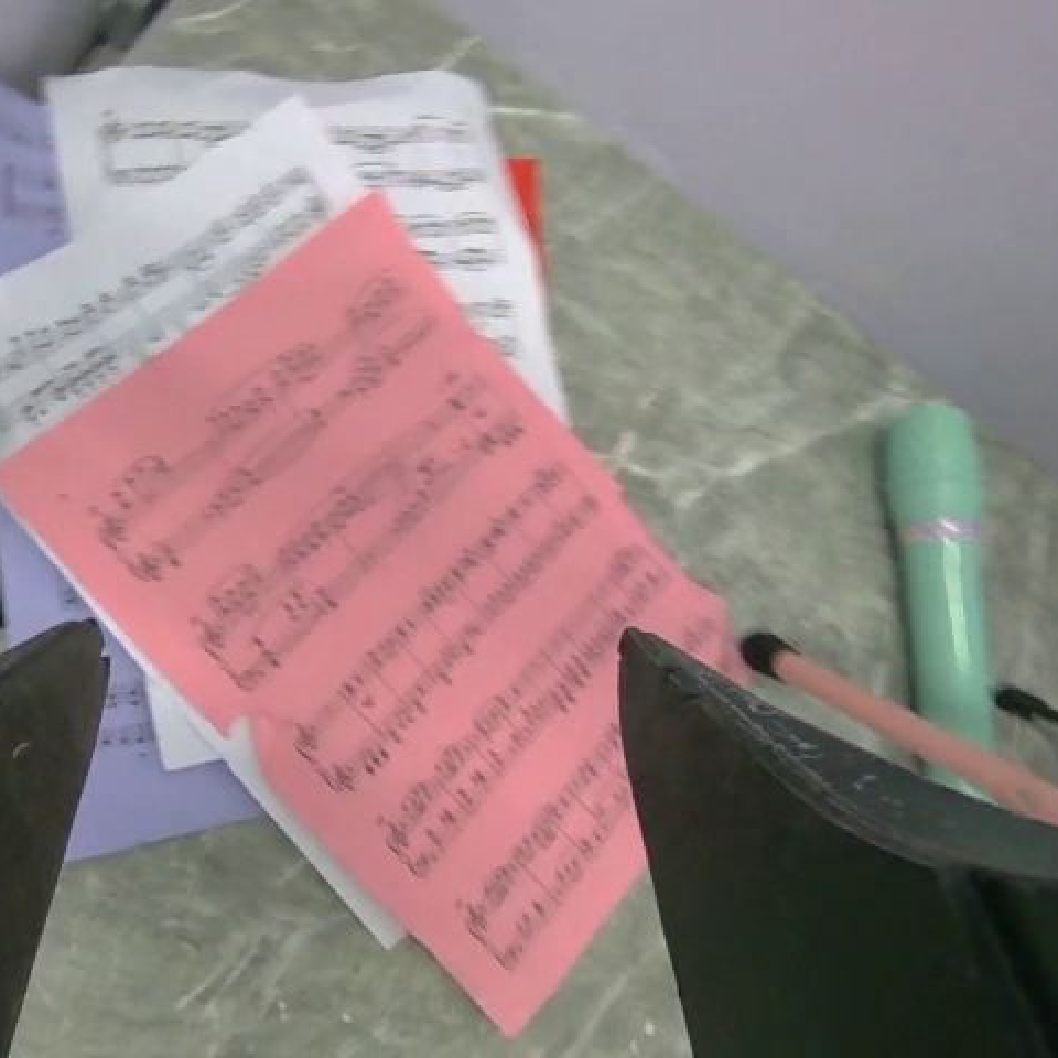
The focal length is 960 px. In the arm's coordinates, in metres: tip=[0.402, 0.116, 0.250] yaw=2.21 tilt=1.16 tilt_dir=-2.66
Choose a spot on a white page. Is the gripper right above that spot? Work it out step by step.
White page: pixel (45, 336)
Where the gripper would land: (172, 718)
Offset right in the image ≈ -0.058 m
Offset up in the image ≈ 0.140 m
Image right, in the arm's axes = (cos(yaw), sin(yaw)) = (cos(2.21), sin(2.21)) = (-0.597, 0.803)
Image up, in the arm's axes = (-sin(yaw), cos(yaw)) = (-0.803, -0.597)
Move = offset right * image right + offset up * image up = -0.058 * (-0.597, 0.803) + 0.140 * (-0.803, -0.597) = (-0.078, -0.130) m
Target = tip + move = (0.402, 0.116) + (-0.078, -0.130) = (0.324, -0.014) m
Length of the move = sqrt((-0.078)^2 + (-0.130)^2) = 0.152 m
Lined up (within 0.02 m)? 0.152 >= 0.02, so no
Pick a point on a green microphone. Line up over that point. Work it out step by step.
Green microphone: pixel (933, 474)
Where the gripper would land: (172, 718)
Offset right in the image ≈ 0.367 m
Offset up in the image ≈ 0.131 m
Image right, in the arm's axes = (cos(yaw), sin(yaw)) = (cos(2.21), sin(2.21)) = (-0.597, 0.803)
Image up, in the arm's axes = (-sin(yaw), cos(yaw)) = (-0.803, -0.597)
Move = offset right * image right + offset up * image up = 0.367 * (-0.597, 0.803) + 0.131 * (-0.803, -0.597) = (-0.324, 0.216) m
Target = tip + move = (0.402, 0.116) + (-0.324, 0.216) = (0.078, 0.332) m
Length of the move = sqrt((-0.324)^2 + 0.216^2) = 0.389 m
Lined up to begin with (within 0.02 m)? 0.389 >= 0.02, so no
